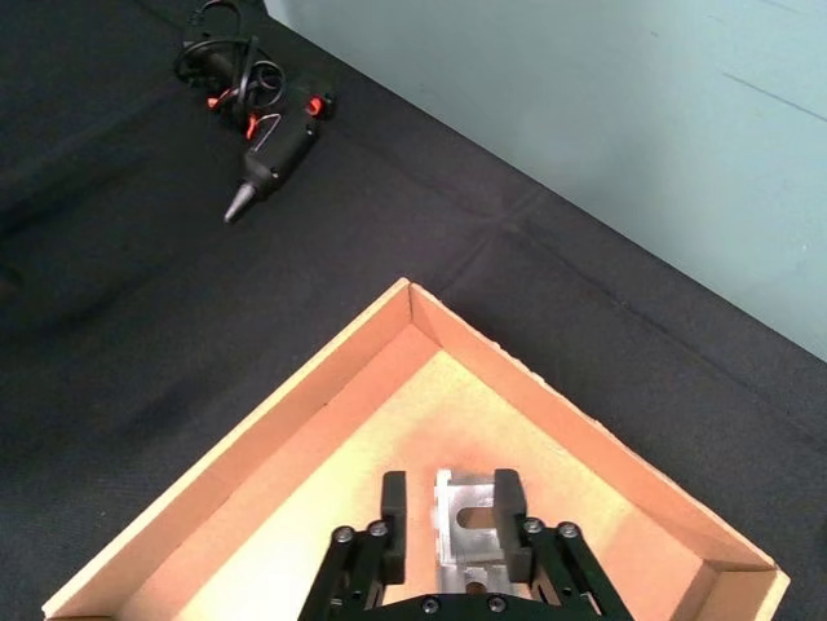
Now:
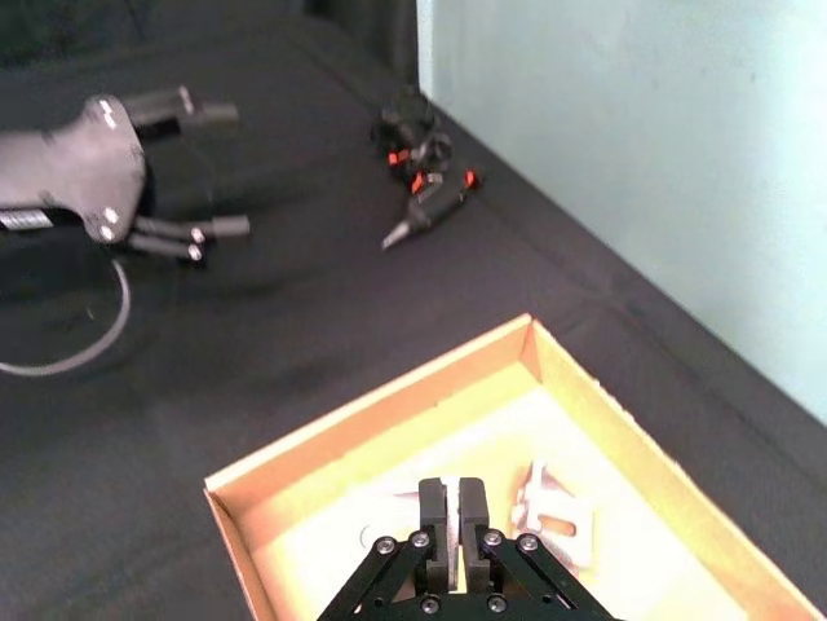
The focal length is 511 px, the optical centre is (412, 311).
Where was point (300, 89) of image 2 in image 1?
[83, 24]
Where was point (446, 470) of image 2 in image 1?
[349, 481]
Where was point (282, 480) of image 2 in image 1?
[154, 557]
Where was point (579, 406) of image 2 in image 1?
[484, 369]
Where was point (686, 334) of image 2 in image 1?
[593, 244]
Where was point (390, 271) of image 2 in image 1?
[244, 247]
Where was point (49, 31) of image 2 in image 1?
out of view
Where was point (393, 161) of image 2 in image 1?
[213, 105]
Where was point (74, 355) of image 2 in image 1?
out of view
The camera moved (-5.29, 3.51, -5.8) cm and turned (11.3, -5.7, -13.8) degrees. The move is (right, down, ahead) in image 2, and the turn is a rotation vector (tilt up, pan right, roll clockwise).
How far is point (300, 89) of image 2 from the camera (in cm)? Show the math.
Same point in image 1: (83, 24)
Lens distortion: small
Without the rotation = (83, 24) rotated by (-11.3, 5.7, 13.8) degrees = (231, 101)
Disparity in x = 231 - 300 = -69 px
Pixels from centre = 231 - 412 = -181 px
Depth = (focal length * move right - pixels from centre * move ahead) / disparity = (511 * (-5.29) - (-181) * (-5.8)) / (-69) = (-2703.19 - 1049.8) / (-69) = -3752.99 / (-69) = 54.4 cm
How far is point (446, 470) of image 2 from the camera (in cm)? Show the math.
Same point in image 1: (349, 481)
Lens distortion: small
Without the rotation = (349, 481) rotated by (-11.3, 5.7, 13.8) degrees = (342, 583)
Disparity in y = 583 - 470 = 113 px
Pixels from centre = 583 - 311 = 272 px
Depth = (focal length * move down - pixels from centre * move ahead) / disparity = (511 * 3.51 - 272 * (-5.8)) / 113 = (1793.61 - (-1577.6)) / 113 = 3371.21 / 113 = 29.8 cm
